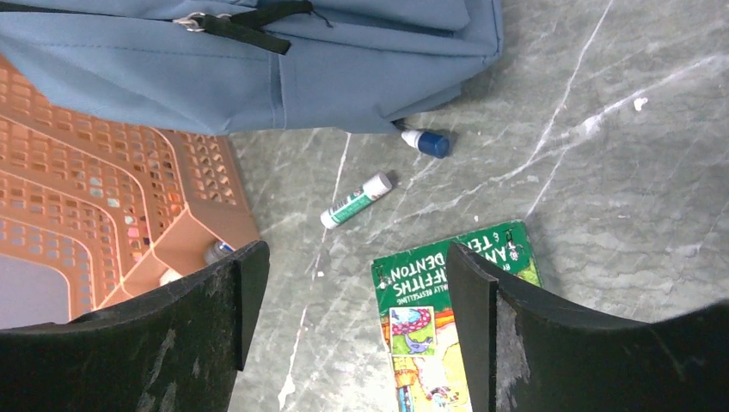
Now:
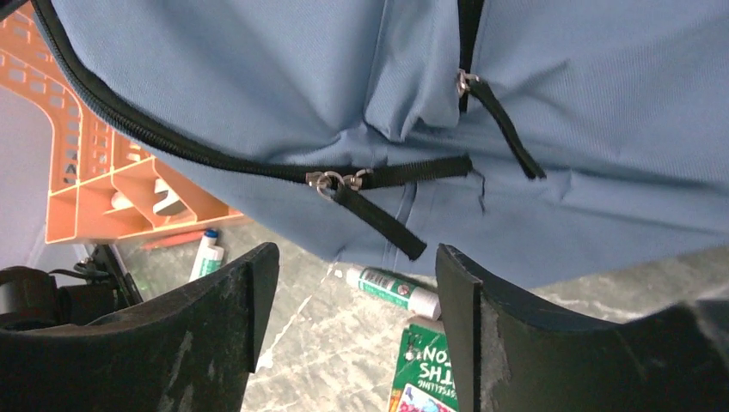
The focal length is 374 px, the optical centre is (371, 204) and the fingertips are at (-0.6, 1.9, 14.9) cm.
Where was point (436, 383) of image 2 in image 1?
[409, 294]
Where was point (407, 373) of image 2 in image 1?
[386, 300]
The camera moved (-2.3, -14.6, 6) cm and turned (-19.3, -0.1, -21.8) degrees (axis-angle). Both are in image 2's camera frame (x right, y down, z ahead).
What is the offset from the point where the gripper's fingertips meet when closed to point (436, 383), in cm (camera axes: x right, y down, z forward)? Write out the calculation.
In image 1: (409, 294)
Lens distortion: small
With the camera's turn undone = (409, 294) rotated by (19.3, 0.1, 21.8) degrees = (397, 177)
Disparity in y = 177 - 383 = -206 px
Pixels from centre = 177 - 204 = -27 px
Depth = (focal length * move down - pixels from centre * move ahead) / disparity = (374 * (-14.6) - (-27) * 6) / (-206) = (-5460.4 - (-162)) / (-206) = -5298.4 / (-206) = 25.7 cm
Right of the camera = (x - centre x) * depth / focal length = (436 - 371) * 25.7 / 374 = 4.5 cm
Down from the camera = (y - centre y) * depth / focal length = (383 - 204) * 25.7 / 374 = 12.3 cm
Offset = (right, down, depth) - fingertips = (4.5, 12.3, 25.7) - (-0.6, 1.9, 14.9) = (5.1, 10.4, 10.8) cm
Between the fingers? no
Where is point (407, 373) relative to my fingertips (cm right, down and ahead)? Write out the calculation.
In image 1: (386, 300)
Lens distortion: small
With the camera's turn undone = (386, 300) rotated by (19.3, 0.1, 21.8) degrees = (374, 174)
Disparity in y = 174 - 373 = -199 px
Pixels from centre = 174 - 204 = -30 px
Depth = (focal length * move down - pixels from centre * move ahead) / disparity = (374 * (-14.6) - (-30) * 6) / (-199) = (-5460.4 - (-180)) / (-199) = -5280.4 / (-199) = 26.5 cm
Right of the camera = (x - centre x) * depth / focal length = (407 - 371) * 26.5 / 374 = 2.6 cm
Down from the camera = (y - centre y) * depth / focal length = (373 - 204) * 26.5 / 374 = 12.0 cm
Offset = (right, down, depth) - fingertips = (2.6, 12.0, 26.5) - (-0.6, 1.9, 14.9) = (3.2, 10.1, 11.6) cm
Between the fingers? no
